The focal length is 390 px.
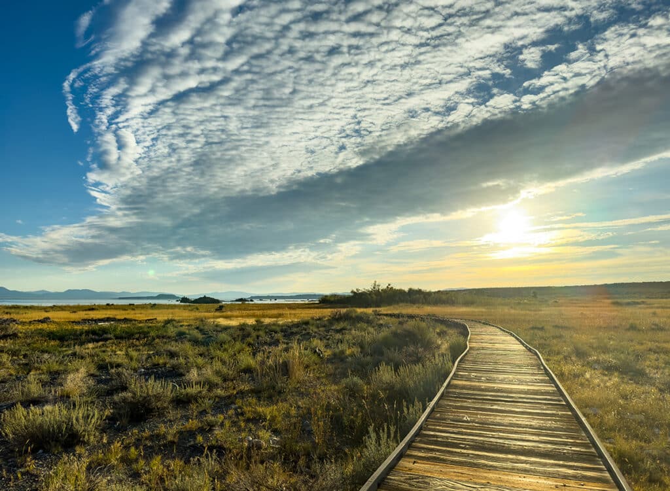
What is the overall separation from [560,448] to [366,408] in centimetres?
504

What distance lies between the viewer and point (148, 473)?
7.00 m

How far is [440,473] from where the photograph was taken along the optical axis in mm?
5234

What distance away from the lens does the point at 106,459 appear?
24.6 feet

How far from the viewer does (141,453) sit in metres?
8.01

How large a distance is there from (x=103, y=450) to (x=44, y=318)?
164 ft

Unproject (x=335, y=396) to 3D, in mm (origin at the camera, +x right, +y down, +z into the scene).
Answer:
(10, 4641, 12070)

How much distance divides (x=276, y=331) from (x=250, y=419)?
21.4 metres

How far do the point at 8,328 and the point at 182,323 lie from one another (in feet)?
43.3

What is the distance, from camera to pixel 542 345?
19.7m

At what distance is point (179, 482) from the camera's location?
588 centimetres

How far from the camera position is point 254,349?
22125 millimetres

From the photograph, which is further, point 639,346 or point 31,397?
point 639,346

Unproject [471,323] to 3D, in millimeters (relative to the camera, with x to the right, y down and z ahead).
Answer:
(10573, 6035, 30469)

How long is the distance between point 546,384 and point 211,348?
642 inches

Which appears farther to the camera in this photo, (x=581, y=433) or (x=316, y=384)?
(x=316, y=384)

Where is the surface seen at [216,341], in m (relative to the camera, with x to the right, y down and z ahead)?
(-7.31, 5.96, 24.34)

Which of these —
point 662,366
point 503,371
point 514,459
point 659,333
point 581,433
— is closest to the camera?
point 514,459

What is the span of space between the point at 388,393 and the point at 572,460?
6.14m

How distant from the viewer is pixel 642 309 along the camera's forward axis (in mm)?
48250

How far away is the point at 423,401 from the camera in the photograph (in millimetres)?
10000

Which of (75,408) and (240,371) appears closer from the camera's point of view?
(75,408)

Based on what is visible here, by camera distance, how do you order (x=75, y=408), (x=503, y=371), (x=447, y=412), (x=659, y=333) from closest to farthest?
(x=447, y=412)
(x=75, y=408)
(x=503, y=371)
(x=659, y=333)
